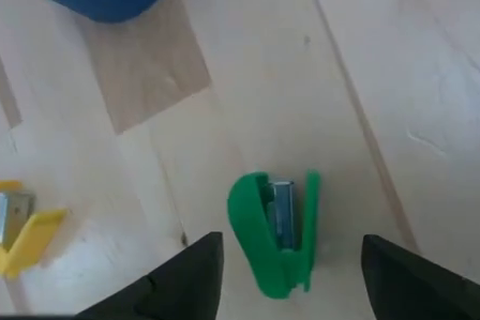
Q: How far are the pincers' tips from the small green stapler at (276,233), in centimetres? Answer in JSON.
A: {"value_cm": 0.8}
